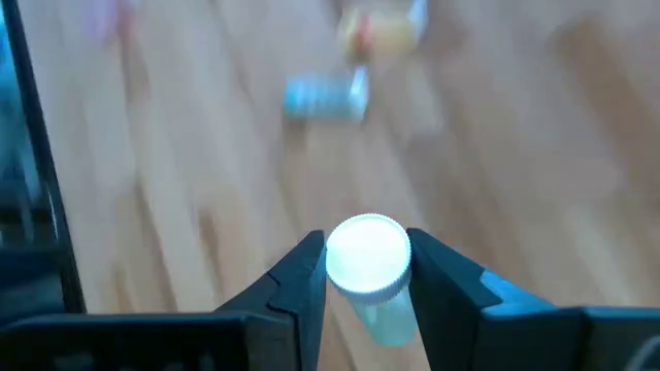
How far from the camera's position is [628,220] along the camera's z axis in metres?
0.218

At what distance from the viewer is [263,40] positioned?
0.290 meters

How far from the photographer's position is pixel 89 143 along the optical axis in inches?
12.79

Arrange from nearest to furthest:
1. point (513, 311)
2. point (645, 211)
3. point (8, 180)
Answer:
point (513, 311)
point (645, 211)
point (8, 180)

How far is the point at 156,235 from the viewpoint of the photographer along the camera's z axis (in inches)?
11.62

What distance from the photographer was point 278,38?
0.939ft

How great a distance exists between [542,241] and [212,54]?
1.011ft

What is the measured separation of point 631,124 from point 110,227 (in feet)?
1.389

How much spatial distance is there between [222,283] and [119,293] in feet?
0.342

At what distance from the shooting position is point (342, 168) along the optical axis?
10.35 inches

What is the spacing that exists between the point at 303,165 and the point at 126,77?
20.7 cm

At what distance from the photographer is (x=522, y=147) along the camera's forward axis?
23.5 centimetres

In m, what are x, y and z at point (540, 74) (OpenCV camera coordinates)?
(0.146, -0.079, 0.236)

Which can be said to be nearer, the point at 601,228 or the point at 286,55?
the point at 601,228

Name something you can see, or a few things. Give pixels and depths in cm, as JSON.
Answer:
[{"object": "green bottle", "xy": [368, 273], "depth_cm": 8.9}]

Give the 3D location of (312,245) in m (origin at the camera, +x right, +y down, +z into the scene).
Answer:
(-0.006, 0.016, 0.091)

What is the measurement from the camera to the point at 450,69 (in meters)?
0.251

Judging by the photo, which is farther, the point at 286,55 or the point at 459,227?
the point at 286,55
